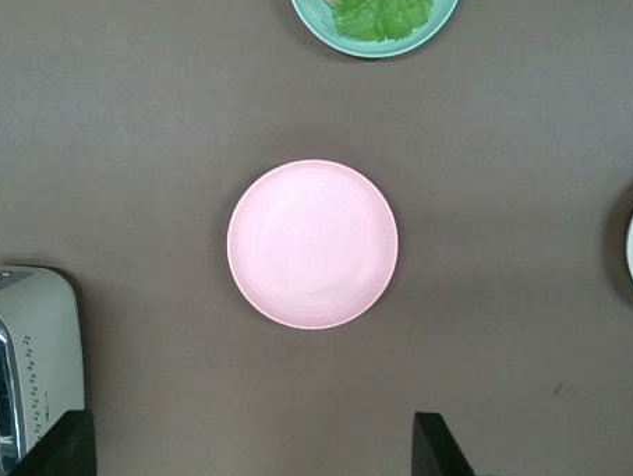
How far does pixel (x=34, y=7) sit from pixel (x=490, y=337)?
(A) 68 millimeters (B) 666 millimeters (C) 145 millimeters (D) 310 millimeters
B
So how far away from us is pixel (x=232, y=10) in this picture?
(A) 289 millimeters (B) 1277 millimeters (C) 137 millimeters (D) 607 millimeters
D
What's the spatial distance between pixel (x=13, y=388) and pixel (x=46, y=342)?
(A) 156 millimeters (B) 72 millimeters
B
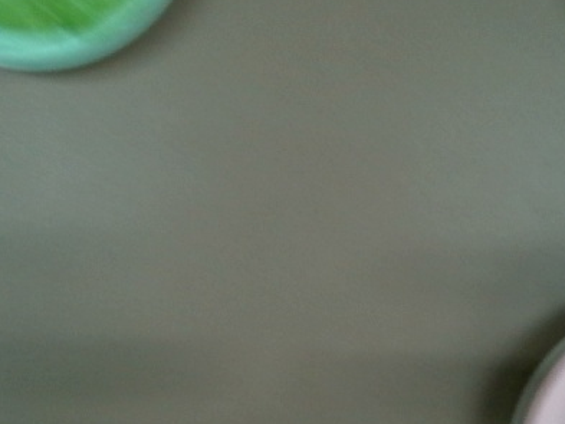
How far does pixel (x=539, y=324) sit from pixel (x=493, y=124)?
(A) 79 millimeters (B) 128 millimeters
B
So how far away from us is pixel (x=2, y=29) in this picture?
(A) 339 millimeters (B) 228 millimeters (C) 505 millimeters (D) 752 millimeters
A
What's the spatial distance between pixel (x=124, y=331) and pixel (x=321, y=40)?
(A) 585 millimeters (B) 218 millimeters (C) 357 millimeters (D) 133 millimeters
B
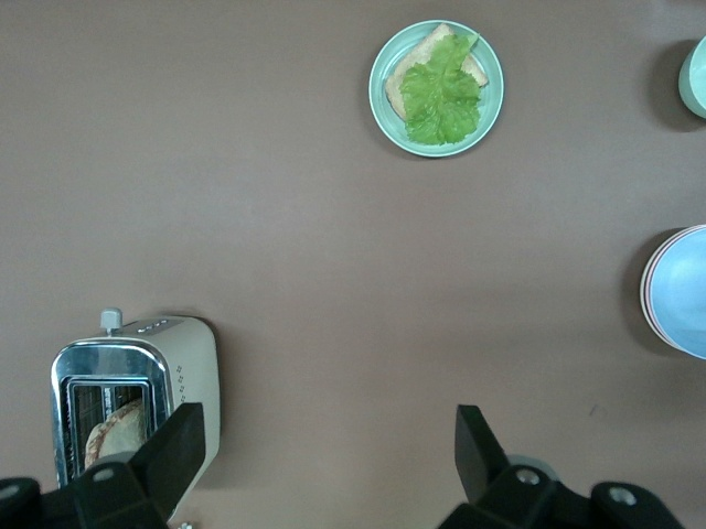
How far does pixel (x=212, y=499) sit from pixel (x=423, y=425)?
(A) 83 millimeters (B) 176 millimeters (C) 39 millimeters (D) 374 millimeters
D
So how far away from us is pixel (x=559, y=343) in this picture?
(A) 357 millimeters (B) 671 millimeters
B
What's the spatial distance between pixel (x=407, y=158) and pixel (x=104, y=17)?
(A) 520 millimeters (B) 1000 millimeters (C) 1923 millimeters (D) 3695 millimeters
A
